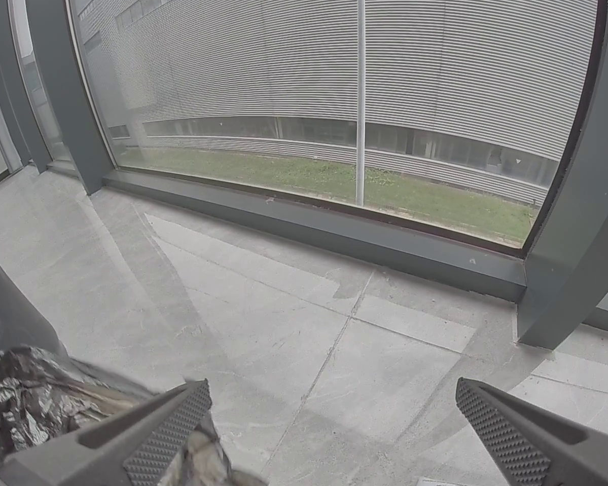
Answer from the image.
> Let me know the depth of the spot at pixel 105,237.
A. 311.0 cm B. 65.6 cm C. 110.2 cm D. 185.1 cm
B. 65.6 cm
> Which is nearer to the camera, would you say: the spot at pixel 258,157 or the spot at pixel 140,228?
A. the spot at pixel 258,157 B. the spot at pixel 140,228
A. the spot at pixel 258,157
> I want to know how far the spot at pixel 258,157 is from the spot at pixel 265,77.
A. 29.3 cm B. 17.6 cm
B. 17.6 cm
